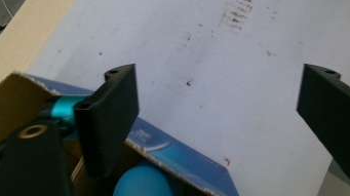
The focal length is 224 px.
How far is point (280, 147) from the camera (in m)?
0.35
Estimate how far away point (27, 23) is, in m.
0.39
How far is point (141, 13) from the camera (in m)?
0.38
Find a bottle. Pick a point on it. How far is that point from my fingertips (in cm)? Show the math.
Where the fingertips would meet: pixel (218, 87), depth ~ 11.4 cm
Bottle: pixel (143, 180), depth ~ 18.2 cm
Ahead = object depth - fingertip depth = 18.2 - 11.4 = 6.8 cm
Right of the fingertips ~ -5.6 cm
Down from the fingertips ~ 8.1 cm
Total distance = sqrt(ahead**2 + right**2 + down**2) = sqrt(6.8**2 + (-5.6)**2 + 8.1**2) = 12.0 cm
